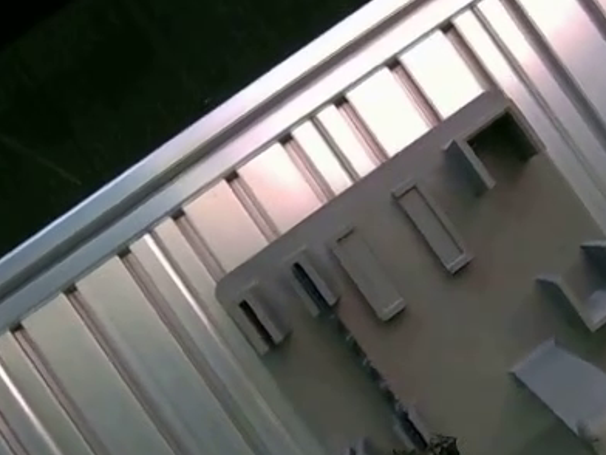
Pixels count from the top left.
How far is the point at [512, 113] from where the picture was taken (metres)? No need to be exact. Relative to the camera, the point at [512, 113] sits at a depth of 0.32 m.
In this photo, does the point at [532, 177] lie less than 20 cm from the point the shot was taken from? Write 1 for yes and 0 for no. 0
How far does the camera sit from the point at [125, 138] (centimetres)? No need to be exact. In camera coordinates, the point at [125, 138] has a depth of 121 cm.
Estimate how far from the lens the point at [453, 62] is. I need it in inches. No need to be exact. The point at [453, 62] sits 14 in from the camera.
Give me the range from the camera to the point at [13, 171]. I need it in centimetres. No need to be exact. The point at [13, 171] is at a depth of 124 cm.
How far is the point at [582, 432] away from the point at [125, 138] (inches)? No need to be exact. distance from the point at [582, 432] to the point at [125, 138] is roughly 44 in
